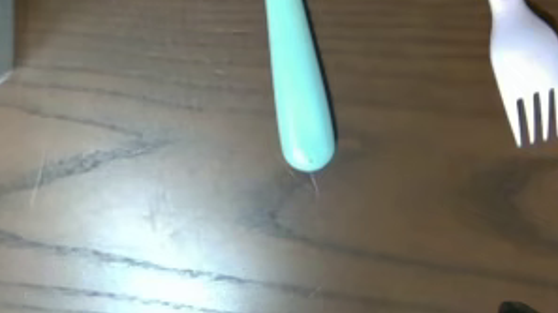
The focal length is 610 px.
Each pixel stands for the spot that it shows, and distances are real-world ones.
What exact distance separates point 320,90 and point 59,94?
4.45 inches

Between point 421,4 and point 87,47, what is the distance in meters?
0.139

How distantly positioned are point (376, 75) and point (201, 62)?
0.237 ft

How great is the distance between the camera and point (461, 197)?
10.70 inches

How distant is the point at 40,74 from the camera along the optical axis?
255 mm

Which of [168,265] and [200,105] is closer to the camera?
[200,105]

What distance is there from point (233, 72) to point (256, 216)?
0.065 metres

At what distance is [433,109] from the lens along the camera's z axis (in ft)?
0.855

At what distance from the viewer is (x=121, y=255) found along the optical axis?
0.280 meters

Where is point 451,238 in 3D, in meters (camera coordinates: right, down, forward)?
(0.073, 0.035, 0.277)

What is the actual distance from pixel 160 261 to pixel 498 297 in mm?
151

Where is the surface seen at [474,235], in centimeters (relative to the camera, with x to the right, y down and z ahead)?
(8.3, 3.3, 27.7)

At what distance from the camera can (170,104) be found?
0.259 meters

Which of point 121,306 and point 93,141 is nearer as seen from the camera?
point 93,141

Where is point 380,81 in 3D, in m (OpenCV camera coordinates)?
(0.041, -0.031, 0.257)

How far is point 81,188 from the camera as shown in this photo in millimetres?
270

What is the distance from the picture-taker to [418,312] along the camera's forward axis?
288mm

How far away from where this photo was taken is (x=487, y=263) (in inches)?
11.05

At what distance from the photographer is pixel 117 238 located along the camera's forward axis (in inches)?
10.93

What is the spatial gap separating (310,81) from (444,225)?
0.086 metres
